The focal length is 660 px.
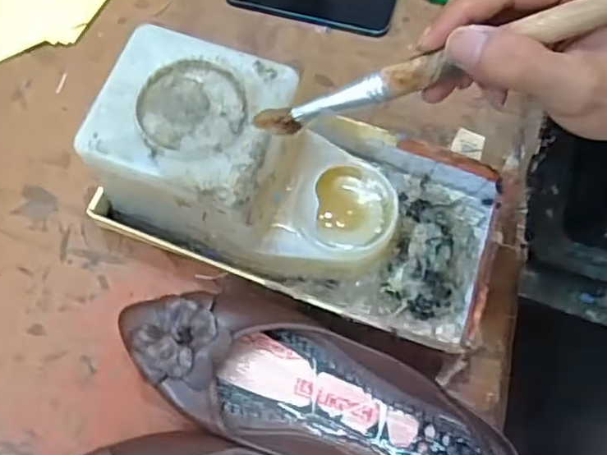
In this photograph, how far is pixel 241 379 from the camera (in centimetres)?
45.3

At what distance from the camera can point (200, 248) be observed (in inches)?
18.68

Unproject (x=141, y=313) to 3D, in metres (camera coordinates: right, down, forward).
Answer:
(-0.109, 0.057, 0.446)

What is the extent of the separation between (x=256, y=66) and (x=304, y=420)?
23.4 cm

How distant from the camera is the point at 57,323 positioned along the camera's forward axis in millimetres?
475

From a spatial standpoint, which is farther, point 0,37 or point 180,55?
point 0,37

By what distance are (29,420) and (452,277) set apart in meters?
0.31

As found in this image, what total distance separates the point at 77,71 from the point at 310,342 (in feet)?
0.96

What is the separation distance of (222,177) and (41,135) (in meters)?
0.22

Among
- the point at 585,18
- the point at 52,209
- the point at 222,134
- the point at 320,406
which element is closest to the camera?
the point at 585,18

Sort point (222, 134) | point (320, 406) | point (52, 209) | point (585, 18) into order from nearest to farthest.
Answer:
1. point (585, 18)
2. point (222, 134)
3. point (320, 406)
4. point (52, 209)

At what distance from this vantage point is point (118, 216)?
0.48 meters

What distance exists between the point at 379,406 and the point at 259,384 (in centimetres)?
8.1

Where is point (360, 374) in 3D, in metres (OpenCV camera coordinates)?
(0.039, 0.100, 0.455)

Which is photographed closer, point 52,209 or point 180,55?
point 180,55

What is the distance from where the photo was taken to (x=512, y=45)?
0.27 meters

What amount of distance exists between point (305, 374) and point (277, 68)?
20.7 cm

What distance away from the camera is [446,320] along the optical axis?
0.47 m

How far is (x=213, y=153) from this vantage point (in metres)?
0.39

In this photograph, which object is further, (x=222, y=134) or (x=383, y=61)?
(x=383, y=61)

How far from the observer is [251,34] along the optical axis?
555mm

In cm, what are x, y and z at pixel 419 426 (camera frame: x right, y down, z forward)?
(7.6, 13.1, 44.1)

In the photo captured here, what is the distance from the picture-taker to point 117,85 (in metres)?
0.41
